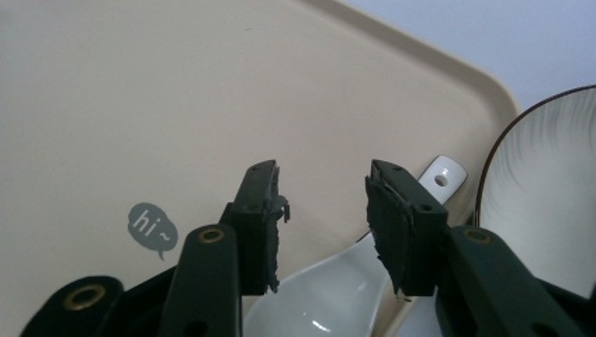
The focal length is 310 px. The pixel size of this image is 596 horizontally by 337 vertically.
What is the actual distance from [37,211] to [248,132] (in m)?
0.119

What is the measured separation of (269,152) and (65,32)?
186 millimetres

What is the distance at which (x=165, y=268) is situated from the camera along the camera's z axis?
14.4 cm

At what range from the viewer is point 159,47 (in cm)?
21.0

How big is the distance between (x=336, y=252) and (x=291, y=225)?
2.5cm

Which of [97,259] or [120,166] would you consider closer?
[97,259]

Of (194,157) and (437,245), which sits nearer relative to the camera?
(437,245)

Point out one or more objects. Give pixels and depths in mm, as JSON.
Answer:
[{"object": "white plate", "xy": [548, 204], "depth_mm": 142}, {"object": "white ceramic spoon", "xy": [331, 295], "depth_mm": 125}]

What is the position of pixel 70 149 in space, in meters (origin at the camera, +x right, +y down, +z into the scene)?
(-0.132, -0.011, 0.177)

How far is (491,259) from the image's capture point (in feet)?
0.200

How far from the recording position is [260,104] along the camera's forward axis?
0.604 ft

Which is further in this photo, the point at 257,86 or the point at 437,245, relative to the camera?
the point at 257,86

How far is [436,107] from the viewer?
0.176 m

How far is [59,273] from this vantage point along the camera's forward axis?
0.478ft

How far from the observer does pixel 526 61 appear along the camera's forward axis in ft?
0.630

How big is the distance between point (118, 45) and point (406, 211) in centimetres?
22.7

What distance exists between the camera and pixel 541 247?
135 mm

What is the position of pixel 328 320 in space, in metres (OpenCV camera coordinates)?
(0.012, 0.061, 0.121)
